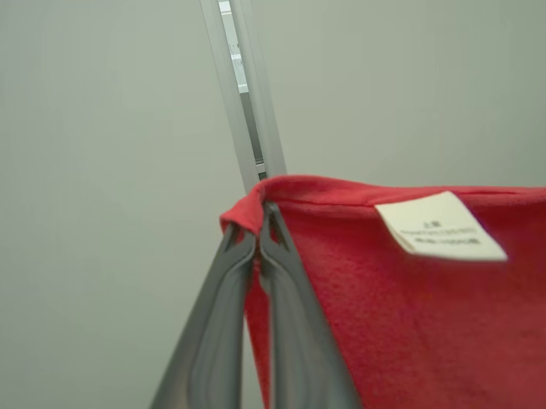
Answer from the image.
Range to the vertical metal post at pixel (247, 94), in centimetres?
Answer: Looks like 49.5 centimetres.
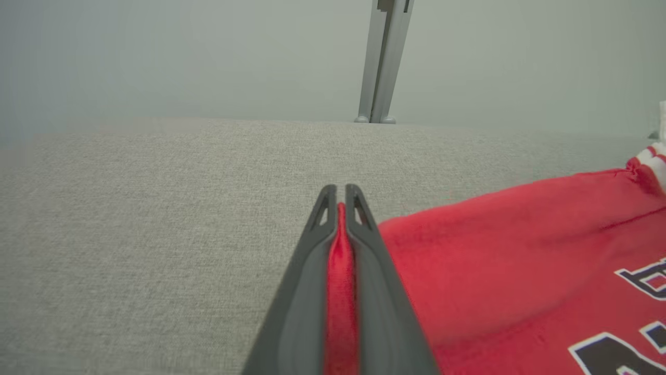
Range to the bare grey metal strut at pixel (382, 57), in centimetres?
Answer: Looks like 54.9 centimetres.
